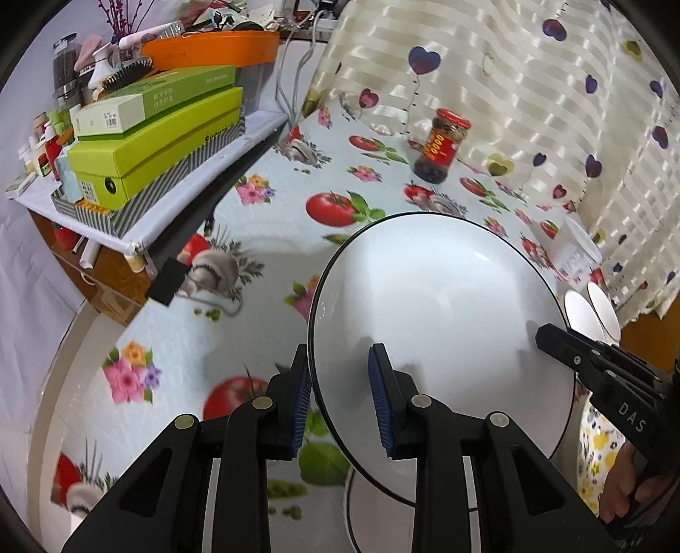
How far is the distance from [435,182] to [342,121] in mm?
238

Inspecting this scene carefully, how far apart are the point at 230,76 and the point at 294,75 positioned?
0.710 feet

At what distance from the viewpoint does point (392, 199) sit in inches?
14.08

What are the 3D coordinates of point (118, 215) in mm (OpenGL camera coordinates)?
(-249, 79, -210)

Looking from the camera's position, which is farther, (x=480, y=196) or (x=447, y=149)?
(x=480, y=196)

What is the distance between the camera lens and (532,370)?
13.5 centimetres

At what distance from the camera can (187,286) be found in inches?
8.48

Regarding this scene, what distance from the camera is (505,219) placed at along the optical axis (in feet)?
1.402

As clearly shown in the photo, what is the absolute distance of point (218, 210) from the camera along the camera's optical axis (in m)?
0.268

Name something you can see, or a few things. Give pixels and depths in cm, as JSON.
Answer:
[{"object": "held plate", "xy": [442, 306], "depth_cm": 16.1}]

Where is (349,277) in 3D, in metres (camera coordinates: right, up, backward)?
(0.007, 0.005, -0.146)

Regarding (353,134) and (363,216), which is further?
(353,134)

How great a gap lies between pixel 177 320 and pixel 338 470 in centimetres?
17.8

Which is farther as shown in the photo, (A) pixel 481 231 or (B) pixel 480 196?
(B) pixel 480 196

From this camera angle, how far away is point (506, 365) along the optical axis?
0.467 feet

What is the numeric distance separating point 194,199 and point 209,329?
0.724ft

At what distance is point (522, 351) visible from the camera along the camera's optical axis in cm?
14.5

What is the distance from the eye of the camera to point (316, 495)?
0.141m
